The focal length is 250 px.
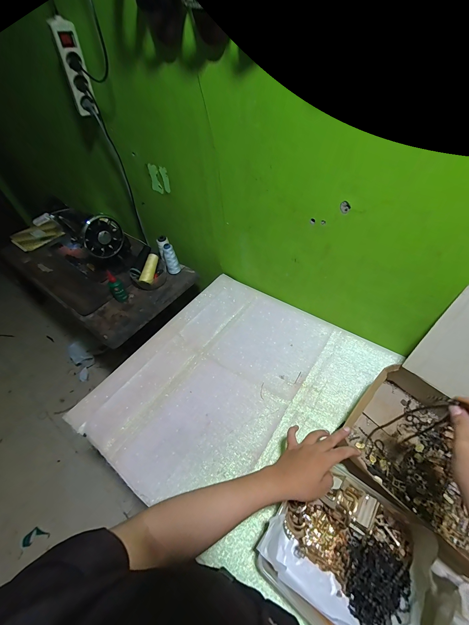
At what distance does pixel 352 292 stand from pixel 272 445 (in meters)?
0.399

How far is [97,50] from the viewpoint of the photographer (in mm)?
606

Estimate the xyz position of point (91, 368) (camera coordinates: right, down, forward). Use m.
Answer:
(-0.848, 0.333, 1.513)

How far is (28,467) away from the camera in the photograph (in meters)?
1.186

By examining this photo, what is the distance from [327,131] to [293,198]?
13.3cm

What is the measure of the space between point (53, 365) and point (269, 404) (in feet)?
5.067

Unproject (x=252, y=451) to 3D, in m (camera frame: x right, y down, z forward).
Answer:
(0.037, 0.293, 0.538)

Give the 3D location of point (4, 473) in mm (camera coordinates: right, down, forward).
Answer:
(-1047, 734, 1161)

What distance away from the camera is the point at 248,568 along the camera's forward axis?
16.80 inches

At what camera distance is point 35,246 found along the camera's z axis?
104.5 centimetres

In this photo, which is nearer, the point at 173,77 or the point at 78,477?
the point at 173,77

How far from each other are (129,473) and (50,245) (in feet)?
3.091

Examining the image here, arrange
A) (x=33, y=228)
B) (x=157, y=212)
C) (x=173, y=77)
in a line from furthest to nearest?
(x=33, y=228) > (x=157, y=212) > (x=173, y=77)

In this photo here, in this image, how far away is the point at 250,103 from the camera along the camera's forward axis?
475 mm

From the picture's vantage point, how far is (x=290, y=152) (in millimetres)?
501

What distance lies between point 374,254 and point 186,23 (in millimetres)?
540

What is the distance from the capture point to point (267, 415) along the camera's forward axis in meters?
0.581

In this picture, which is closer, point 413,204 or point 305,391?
point 413,204

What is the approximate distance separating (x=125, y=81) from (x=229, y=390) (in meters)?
0.766

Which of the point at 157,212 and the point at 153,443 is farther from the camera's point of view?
the point at 157,212

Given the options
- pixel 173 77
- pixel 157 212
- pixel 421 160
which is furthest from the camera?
pixel 157 212

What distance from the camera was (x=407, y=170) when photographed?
0.419 metres

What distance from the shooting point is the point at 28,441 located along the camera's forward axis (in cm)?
125.9
